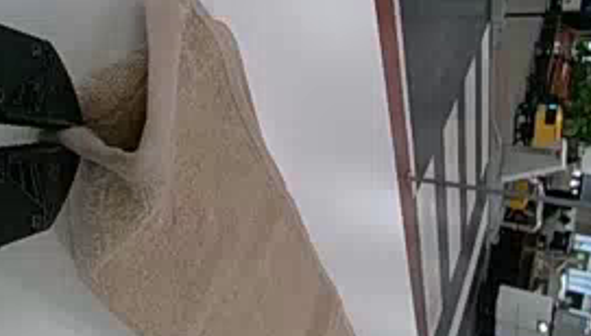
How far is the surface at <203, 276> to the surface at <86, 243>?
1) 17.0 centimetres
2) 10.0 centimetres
2)
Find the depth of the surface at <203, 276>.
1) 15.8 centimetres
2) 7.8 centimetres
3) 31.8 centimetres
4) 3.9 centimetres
3)
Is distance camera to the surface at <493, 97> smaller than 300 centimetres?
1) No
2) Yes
1)
